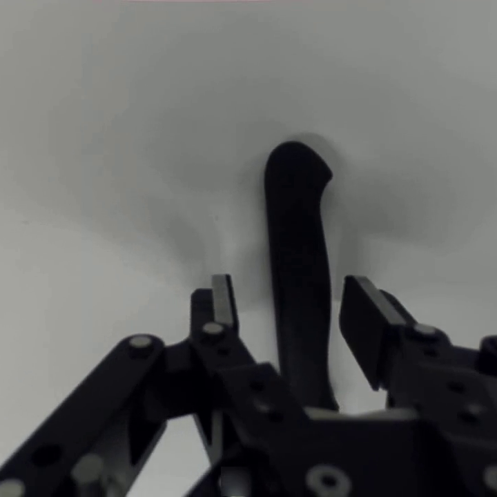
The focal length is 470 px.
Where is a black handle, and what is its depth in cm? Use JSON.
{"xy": [296, 171], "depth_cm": 16.7}
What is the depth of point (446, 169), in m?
0.17
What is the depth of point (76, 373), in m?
0.18
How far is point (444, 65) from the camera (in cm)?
17.2
